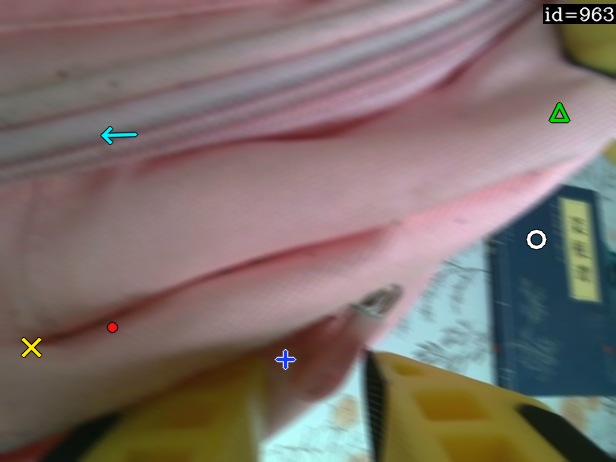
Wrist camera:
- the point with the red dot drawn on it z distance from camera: 6.1cm
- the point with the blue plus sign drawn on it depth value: 9.1cm
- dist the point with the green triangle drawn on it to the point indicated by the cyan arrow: 7.3cm
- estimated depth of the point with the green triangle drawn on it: 6.1cm
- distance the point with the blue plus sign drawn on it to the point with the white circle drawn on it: 30.3cm
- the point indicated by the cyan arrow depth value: 5.8cm
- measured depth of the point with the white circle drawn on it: 31.9cm
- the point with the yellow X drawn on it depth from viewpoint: 6.1cm
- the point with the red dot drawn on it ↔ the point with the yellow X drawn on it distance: 1.4cm
